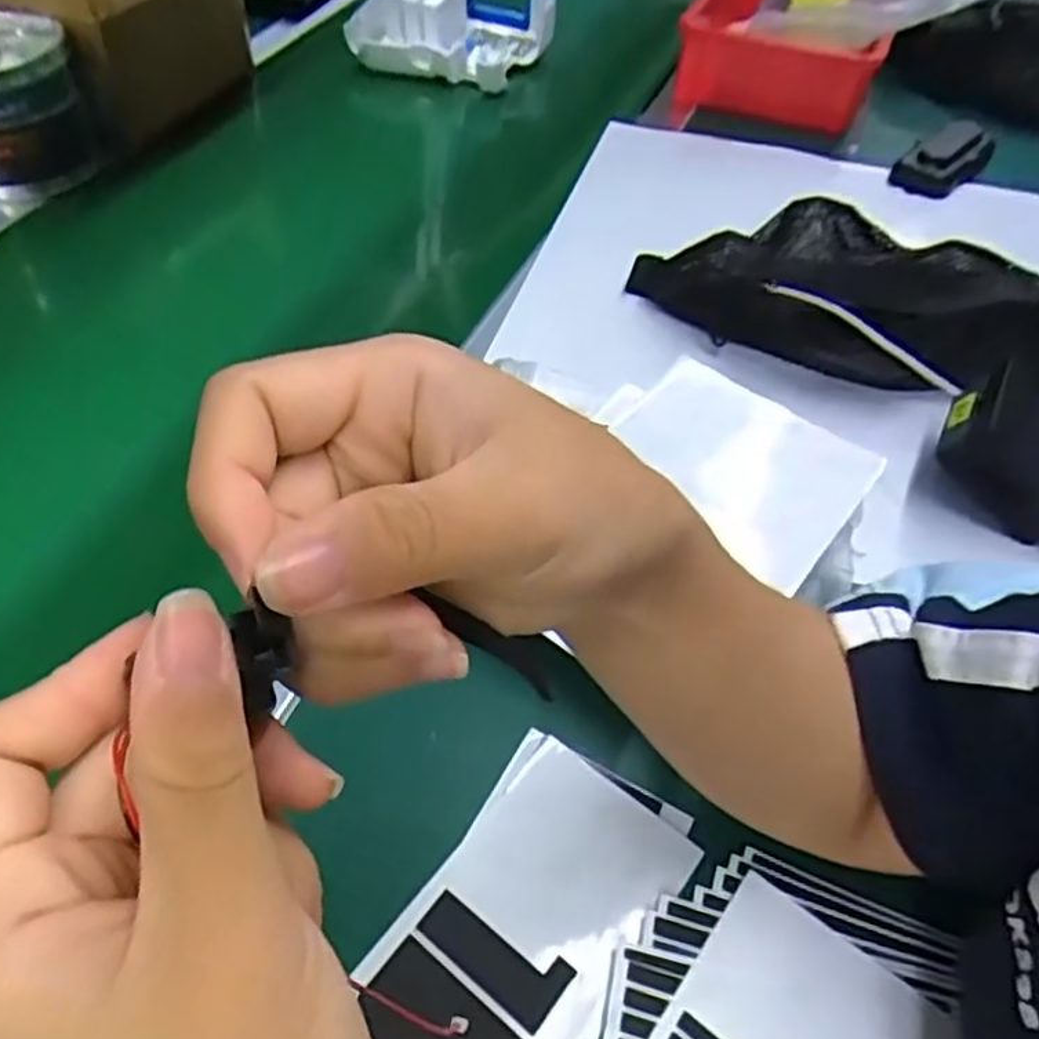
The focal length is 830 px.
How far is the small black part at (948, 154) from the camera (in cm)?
71.4
